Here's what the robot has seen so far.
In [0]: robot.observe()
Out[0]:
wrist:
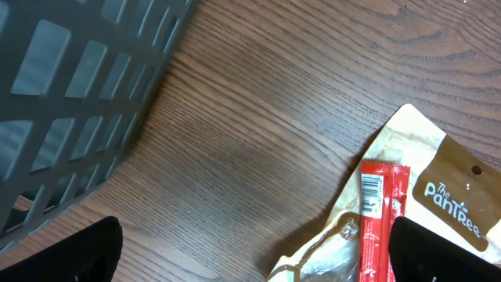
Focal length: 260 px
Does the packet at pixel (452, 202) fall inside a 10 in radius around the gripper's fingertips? Yes.
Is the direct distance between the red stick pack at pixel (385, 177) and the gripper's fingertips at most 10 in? Yes.
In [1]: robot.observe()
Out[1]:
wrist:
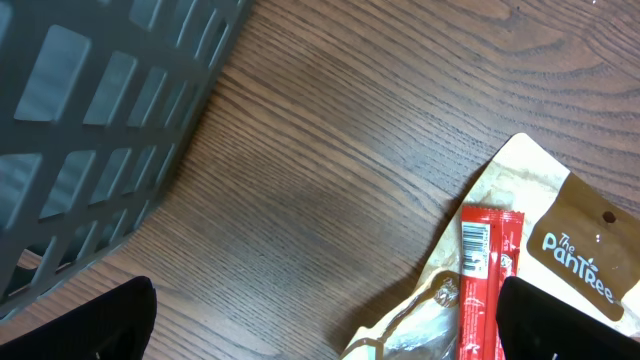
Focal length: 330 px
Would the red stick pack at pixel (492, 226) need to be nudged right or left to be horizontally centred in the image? left
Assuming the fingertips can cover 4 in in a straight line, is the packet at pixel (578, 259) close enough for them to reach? No.
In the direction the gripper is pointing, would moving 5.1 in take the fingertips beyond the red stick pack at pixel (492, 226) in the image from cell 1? Yes.
